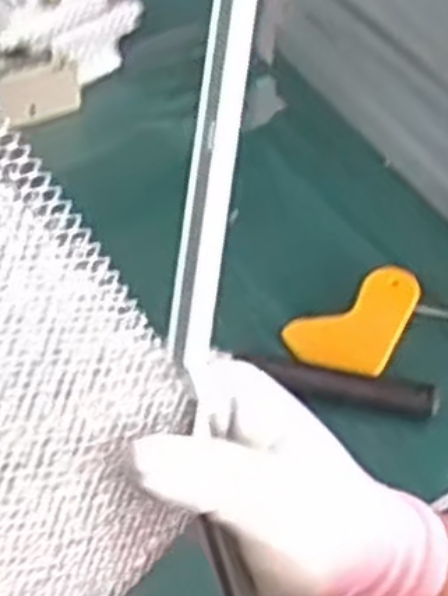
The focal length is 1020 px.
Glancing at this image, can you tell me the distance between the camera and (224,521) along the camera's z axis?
0.31 meters

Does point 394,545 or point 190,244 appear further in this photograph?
point 394,545

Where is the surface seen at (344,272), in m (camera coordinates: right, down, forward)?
(0.108, -0.022, 0.943)

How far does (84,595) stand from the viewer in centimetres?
31.0

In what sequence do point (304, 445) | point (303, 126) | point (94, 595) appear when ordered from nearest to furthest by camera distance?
point (94, 595), point (304, 445), point (303, 126)

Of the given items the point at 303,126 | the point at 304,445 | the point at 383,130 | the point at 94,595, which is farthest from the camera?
the point at 303,126

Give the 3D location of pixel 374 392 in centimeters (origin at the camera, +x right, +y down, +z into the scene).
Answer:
(9.7, 6.2, 66.3)

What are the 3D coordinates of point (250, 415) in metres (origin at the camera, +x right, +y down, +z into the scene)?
(0.009, 0.039, 0.339)

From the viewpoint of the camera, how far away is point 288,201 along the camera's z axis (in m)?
0.96

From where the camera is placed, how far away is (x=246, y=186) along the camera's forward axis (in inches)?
38.72

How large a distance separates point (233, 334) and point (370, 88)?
30.9 cm

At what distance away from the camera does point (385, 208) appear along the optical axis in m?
0.89

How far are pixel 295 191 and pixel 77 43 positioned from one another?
0.806 ft

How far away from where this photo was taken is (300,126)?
931 millimetres

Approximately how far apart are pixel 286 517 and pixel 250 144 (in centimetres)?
67.4

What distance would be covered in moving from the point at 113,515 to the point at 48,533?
24 mm

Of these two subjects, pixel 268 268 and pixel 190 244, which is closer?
pixel 190 244

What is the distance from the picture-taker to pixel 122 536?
0.32 meters

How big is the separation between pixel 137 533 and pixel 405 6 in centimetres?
53.4

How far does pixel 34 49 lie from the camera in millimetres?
831

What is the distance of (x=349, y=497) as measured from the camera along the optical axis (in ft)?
1.16

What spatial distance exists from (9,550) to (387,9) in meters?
0.58

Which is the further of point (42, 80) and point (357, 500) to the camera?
point (42, 80)
